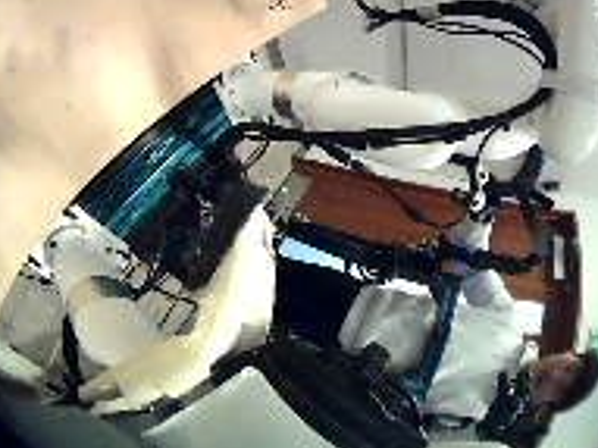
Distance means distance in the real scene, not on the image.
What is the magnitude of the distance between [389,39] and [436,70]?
0.282 meters

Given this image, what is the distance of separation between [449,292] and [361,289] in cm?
25.9

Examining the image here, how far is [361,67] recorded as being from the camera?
102.1 centimetres

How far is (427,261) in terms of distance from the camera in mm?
633

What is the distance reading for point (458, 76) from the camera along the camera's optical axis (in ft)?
2.675

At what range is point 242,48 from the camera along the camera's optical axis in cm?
36.0

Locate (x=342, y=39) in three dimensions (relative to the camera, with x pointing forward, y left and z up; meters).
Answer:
(0.920, -0.216, 0.902)

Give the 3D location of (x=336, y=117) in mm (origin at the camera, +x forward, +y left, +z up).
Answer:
(283, -49, 135)

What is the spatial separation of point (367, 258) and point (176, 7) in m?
0.799

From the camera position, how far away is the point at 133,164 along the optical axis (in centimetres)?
35.1

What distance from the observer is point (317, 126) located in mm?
304

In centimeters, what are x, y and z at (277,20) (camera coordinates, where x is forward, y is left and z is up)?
(38.7, 6.0, 43.3)

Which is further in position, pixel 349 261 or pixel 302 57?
pixel 302 57

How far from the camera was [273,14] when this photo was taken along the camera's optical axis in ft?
1.218

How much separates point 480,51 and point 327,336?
4.075 feet

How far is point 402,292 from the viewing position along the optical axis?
722mm

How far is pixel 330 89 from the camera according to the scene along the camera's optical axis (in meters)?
0.286

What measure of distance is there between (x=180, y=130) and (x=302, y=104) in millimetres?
235

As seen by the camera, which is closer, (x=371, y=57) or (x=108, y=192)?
(x=108, y=192)

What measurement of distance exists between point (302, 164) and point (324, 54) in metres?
0.900

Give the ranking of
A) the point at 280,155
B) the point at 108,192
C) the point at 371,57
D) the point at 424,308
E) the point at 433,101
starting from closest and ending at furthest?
1. the point at 433,101
2. the point at 108,192
3. the point at 424,308
4. the point at 371,57
5. the point at 280,155

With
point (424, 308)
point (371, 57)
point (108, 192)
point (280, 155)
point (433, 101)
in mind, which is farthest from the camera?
point (280, 155)
